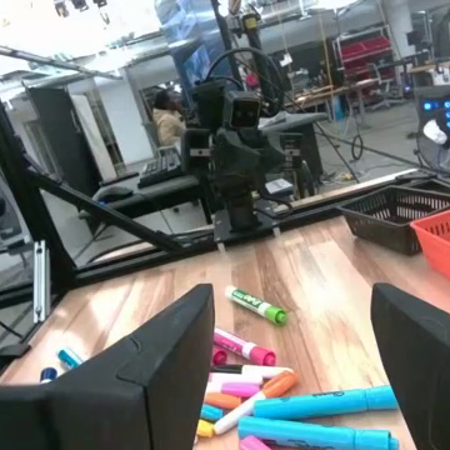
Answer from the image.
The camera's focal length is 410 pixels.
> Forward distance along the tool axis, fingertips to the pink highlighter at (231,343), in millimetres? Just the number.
273
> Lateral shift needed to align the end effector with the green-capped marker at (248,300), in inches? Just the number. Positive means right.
-0.7
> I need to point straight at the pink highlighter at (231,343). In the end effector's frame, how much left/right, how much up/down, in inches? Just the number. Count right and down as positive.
(-1.4, 8.6)
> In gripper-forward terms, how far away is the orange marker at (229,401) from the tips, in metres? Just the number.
0.190
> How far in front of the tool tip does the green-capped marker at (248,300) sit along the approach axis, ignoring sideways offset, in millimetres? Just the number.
356
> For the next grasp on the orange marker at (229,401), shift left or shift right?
left
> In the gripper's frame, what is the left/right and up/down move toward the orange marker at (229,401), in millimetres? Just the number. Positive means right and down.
(-33, 220)
